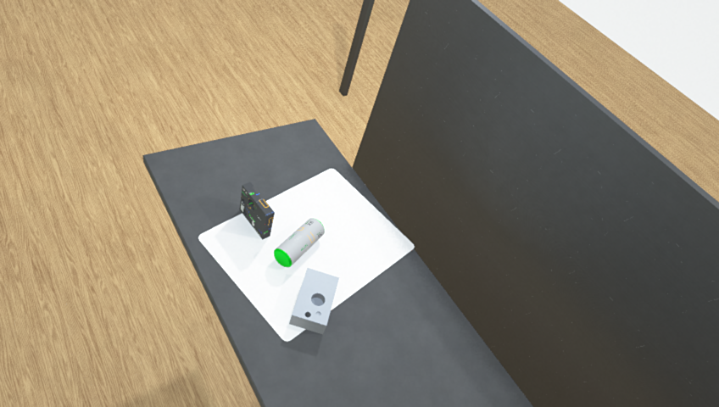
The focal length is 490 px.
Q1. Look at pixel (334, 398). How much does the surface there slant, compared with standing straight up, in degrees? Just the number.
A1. 90

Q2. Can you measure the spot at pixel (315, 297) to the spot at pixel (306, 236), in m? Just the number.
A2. 0.144

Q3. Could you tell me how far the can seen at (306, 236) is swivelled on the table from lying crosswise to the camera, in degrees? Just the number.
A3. 56

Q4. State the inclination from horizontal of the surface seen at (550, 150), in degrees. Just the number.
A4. 90

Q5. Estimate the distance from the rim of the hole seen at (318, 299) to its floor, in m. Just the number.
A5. 0.019

